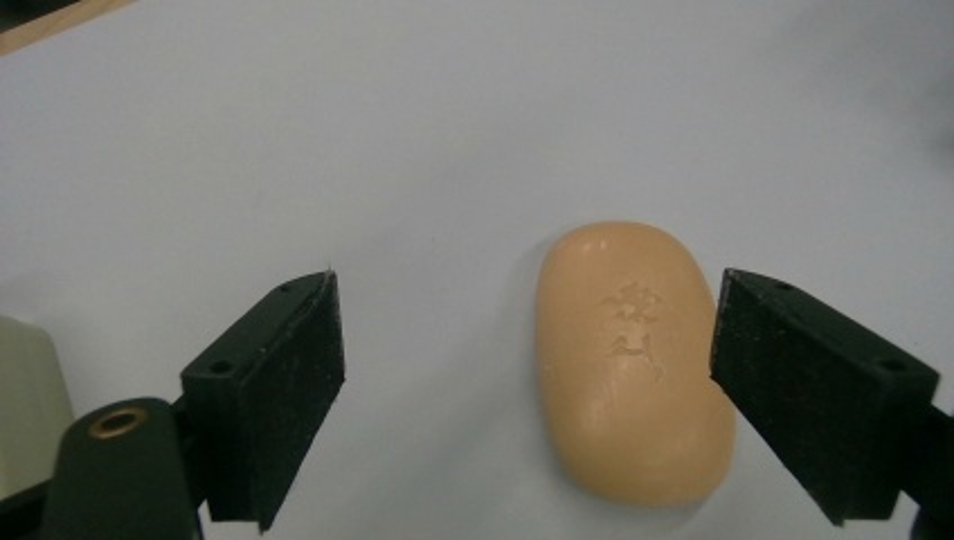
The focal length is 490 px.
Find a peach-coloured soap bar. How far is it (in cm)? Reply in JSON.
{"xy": [640, 415], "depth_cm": 13.5}
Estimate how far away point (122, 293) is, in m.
0.192
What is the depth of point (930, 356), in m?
0.159
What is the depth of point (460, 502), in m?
0.147
